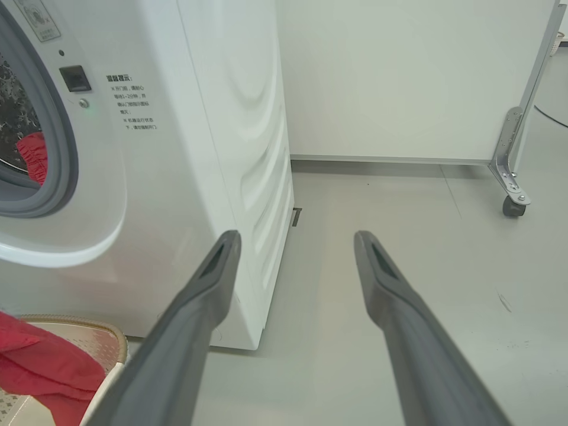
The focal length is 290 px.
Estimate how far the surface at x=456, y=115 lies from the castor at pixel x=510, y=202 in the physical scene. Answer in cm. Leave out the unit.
26.4
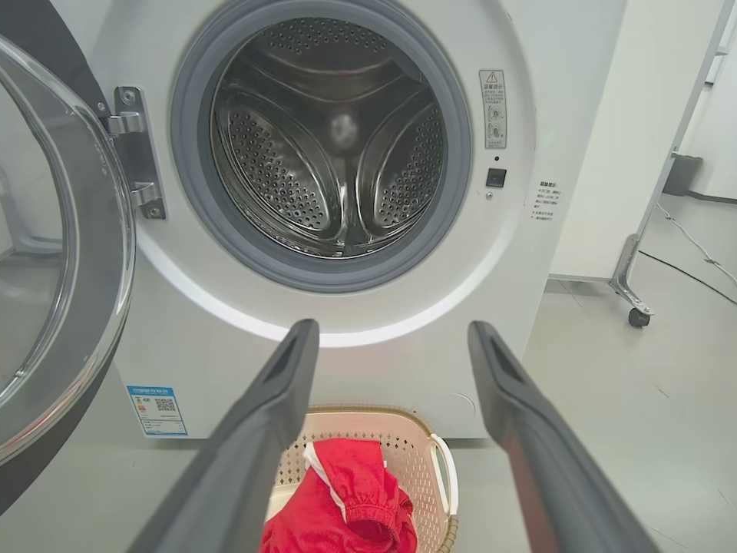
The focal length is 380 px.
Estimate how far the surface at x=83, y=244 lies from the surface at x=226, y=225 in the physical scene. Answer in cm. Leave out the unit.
15.4
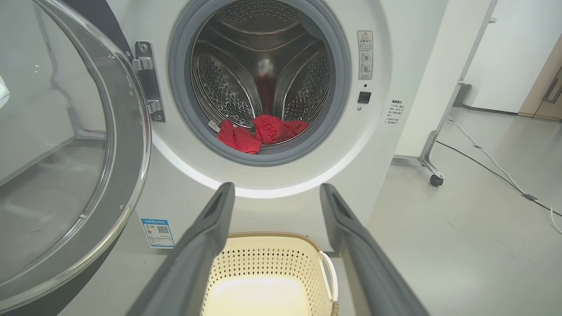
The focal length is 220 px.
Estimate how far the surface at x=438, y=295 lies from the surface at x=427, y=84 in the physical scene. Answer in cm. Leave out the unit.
84.3
